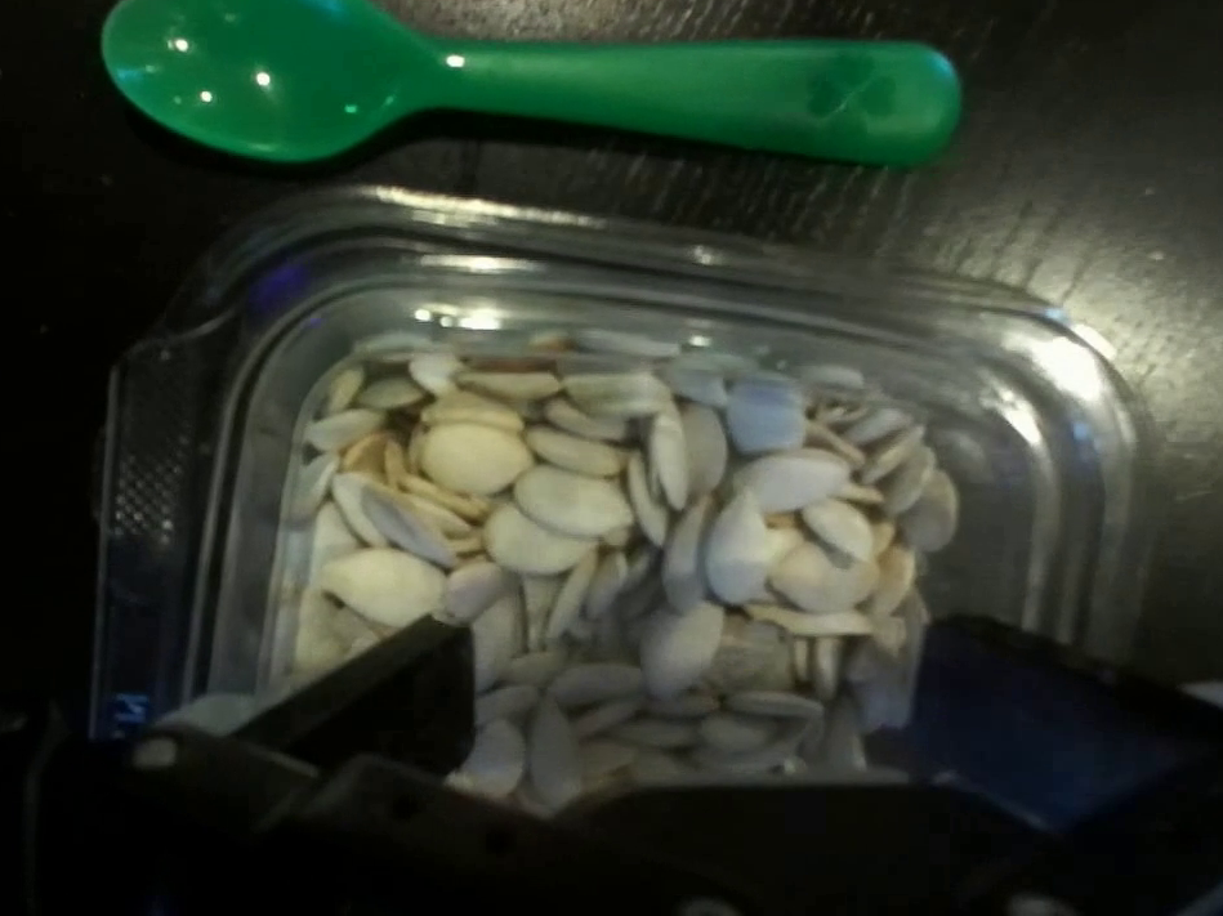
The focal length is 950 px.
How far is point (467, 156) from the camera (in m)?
0.188
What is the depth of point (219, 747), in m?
0.098
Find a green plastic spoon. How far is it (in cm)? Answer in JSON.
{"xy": [540, 80], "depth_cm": 17.8}
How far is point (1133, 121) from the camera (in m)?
0.193
